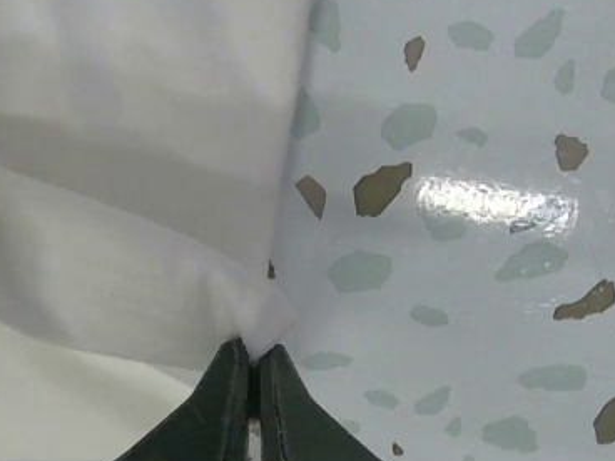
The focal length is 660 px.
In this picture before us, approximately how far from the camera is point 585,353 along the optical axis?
21.3 centimetres

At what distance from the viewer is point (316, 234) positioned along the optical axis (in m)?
0.202

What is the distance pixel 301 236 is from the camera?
0.666 feet

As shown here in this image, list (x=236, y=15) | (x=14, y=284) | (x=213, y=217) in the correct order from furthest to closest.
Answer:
(x=213, y=217) > (x=236, y=15) > (x=14, y=284)

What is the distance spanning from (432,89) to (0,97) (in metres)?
0.121

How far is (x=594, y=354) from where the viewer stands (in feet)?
0.698

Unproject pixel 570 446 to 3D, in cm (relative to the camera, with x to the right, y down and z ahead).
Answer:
(9.1, 7.5, 22.7)

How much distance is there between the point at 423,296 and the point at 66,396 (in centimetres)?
12.4

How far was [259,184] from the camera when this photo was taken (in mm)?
192

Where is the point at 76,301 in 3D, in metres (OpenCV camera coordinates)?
(-0.051, 0.016, 0.142)

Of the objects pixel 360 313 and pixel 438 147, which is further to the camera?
pixel 360 313

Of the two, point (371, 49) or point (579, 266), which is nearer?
point (371, 49)

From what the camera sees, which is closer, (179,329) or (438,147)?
(179,329)

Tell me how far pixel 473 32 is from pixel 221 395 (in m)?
0.120

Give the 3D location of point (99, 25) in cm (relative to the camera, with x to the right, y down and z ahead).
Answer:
(-5.6, -5.5, 17.7)

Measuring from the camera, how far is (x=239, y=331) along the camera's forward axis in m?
0.137

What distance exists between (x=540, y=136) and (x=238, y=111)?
0.274 ft

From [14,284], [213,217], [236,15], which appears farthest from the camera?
[213,217]

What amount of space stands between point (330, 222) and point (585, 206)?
0.073m

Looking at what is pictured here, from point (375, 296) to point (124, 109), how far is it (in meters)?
0.095

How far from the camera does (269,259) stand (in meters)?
0.207

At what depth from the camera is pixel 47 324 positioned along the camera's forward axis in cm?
14.6

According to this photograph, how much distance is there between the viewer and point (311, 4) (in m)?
0.175
